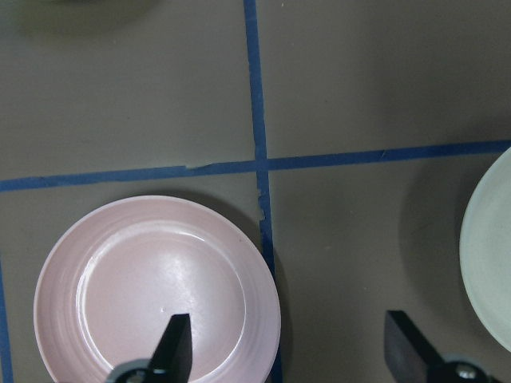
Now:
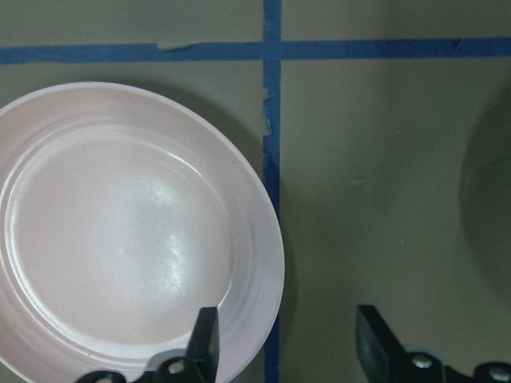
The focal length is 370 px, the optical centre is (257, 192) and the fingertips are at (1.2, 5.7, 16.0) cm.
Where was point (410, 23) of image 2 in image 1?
[350, 142]
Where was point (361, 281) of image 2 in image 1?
[338, 320]
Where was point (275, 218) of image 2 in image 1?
[271, 277]
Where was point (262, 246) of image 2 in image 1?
[263, 298]
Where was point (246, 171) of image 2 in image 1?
[249, 245]
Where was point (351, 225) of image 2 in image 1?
[327, 279]
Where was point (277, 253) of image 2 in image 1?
[275, 302]
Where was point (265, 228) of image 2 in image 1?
[265, 285]
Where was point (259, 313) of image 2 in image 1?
[265, 350]
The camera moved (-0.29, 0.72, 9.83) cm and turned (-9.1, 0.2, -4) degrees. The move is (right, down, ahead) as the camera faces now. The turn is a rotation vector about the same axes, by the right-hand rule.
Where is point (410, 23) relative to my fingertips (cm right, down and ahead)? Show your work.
Match in image 1: (350, 142)
Lens distortion: small
Corrected for the turn = (350, 142) rotated by (9.1, -0.2, 4) degrees = (357, 87)
Parallax in y = 87 − 23 = 64 px
Pixels from centre = 87 − 192 = -105 px
Depth = (focal length × move down − pixels from centre × move ahead) / parallax = (370 × 0.72 − (-105) × 9.83) / 64 = (266.4 − (-1032.15)) / 64 = 1298.55 / 64 = 20.3 cm
Right of the camera = (x − centre x) × depth / focal length = (410 − 257) × 20.3 / 370 = 8.4 cm
Down from the camera = (y − centre y) × depth / focal length = (23 − 192) × 20.3 / 370 = -9.3 cm
From the fingertips = (right, down, depth) − fingertips = (8.4, -9.3, 20.3) − (1.2, 5.7, 16.0) = (7.2, -15.0, 4.3) cm
Is that point where the fingertips would close? no
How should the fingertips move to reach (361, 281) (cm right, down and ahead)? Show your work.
Match in image 1: (338, 320)
Lens distortion: small
Corrected for the turn = (338, 320) rotated by (9.1, -0.2, 4) degrees = (327, 262)
Parallax in x = 327 − 361 = -34 px
Pixels from centre = 327 − 257 = 70 px
Depth = (focal length × move right − pixels from centre × move ahead) / parallax = (370 × (-0.29) − 70 × 9.83) / (-34) = (-107.3 − 688.1) / (-34) = -795.4 / (-34) = 23.4 cm
Right of the camera = (x − centre x) × depth / focal length = (361 − 257) × 23.4 / 370 = 6.6 cm
Down from the camera = (y − centre y) × depth / focal length = (281 − 192) × 23.4 / 370 = 5.6 cm
From the fingertips = (right, down, depth) − fingertips = (6.6, 5.6, 23.4) − (1.2, 5.7, 16.0) = (5.4, -0.1, 7.4) cm
Is that point where the fingertips would close? no
